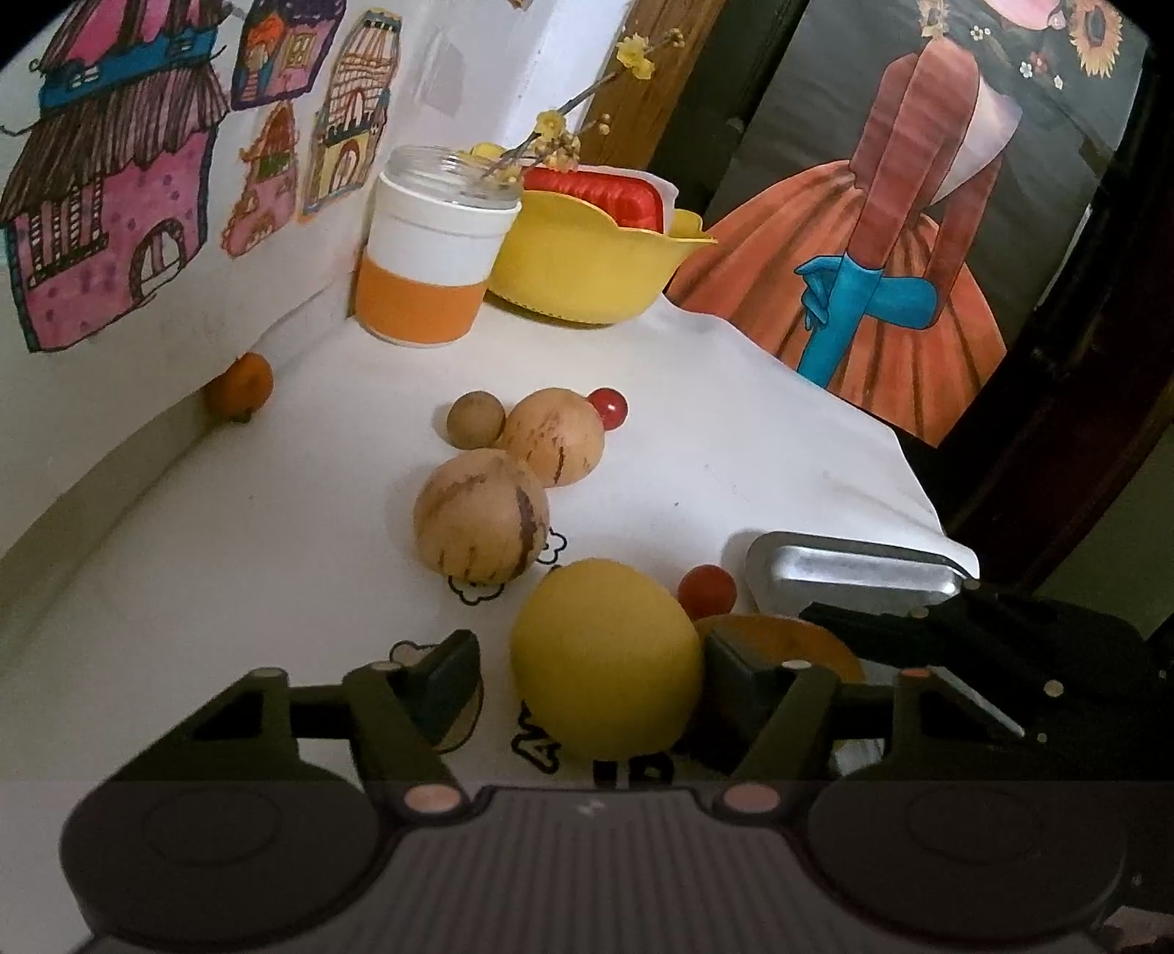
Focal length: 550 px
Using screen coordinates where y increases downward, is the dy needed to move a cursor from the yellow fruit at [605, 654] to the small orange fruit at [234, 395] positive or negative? negative
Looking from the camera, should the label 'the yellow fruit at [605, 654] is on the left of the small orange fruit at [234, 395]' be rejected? yes
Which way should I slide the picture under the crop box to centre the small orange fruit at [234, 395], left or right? right
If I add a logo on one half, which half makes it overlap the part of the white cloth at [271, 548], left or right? left
